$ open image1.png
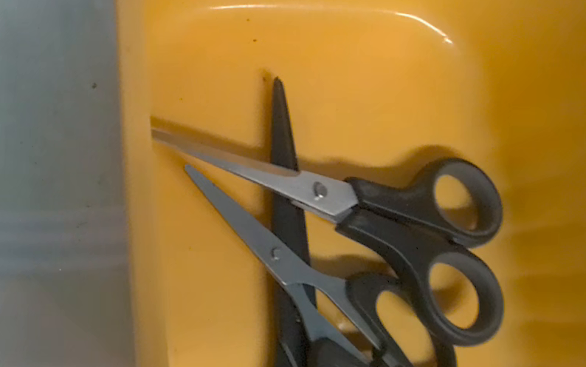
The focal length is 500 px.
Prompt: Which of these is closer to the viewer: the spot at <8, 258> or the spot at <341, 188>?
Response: the spot at <8, 258>

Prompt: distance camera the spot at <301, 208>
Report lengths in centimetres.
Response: roughly 17.3 cm

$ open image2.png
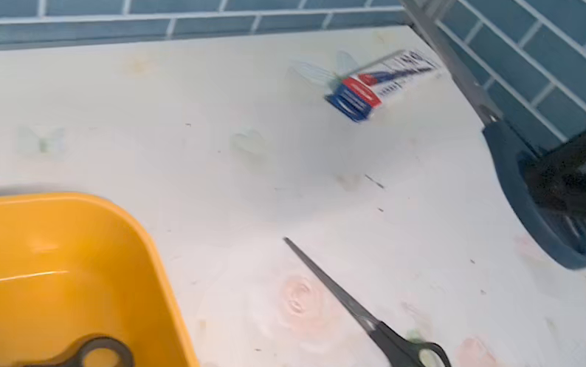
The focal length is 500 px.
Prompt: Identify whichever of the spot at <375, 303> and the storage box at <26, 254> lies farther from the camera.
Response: the spot at <375, 303>

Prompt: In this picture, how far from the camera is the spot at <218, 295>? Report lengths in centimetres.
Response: roughly 35.2 cm

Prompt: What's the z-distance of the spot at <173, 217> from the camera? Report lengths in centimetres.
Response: roughly 37.4 cm

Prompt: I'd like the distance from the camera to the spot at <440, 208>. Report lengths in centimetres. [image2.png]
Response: roughly 53.0 cm

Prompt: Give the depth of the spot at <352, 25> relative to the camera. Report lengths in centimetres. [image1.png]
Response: roughly 19.5 cm

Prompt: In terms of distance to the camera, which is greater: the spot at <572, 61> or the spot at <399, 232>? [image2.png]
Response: the spot at <572, 61>

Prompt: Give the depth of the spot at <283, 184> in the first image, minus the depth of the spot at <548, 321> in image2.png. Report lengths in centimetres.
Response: -32.7 cm

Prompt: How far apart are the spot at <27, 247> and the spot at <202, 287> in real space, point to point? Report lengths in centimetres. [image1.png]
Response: roughly 5.7 cm

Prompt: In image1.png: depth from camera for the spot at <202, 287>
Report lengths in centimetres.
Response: roughly 15.8 cm

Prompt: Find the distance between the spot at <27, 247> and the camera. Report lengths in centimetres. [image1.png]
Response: roughly 13.9 cm

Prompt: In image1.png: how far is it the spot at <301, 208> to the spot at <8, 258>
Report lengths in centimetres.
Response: roughly 9.6 cm

